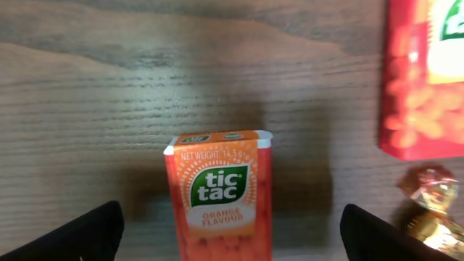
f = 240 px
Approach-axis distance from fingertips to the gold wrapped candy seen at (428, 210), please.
8 millimeters.
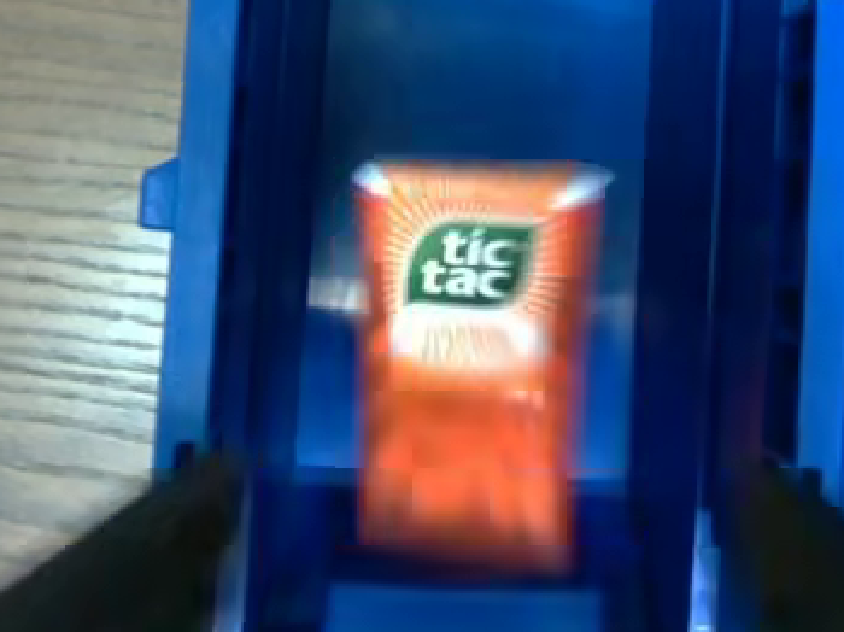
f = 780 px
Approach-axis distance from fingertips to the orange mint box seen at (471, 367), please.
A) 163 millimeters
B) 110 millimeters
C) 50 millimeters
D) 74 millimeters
C
